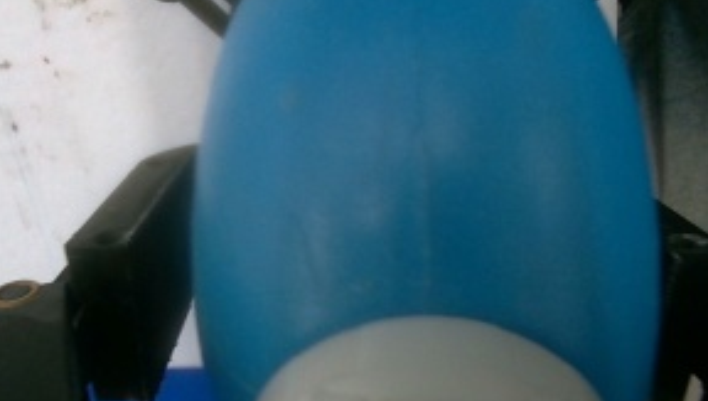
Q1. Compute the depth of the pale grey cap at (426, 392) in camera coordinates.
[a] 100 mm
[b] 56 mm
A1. b

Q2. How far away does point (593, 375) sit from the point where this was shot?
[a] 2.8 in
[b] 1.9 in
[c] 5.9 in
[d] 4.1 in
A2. a

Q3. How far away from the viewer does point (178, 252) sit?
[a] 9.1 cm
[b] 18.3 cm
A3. a

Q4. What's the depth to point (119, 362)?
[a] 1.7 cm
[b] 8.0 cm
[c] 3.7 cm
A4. b

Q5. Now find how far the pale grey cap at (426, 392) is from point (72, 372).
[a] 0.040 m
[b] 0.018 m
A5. a

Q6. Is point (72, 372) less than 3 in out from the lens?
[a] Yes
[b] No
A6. a

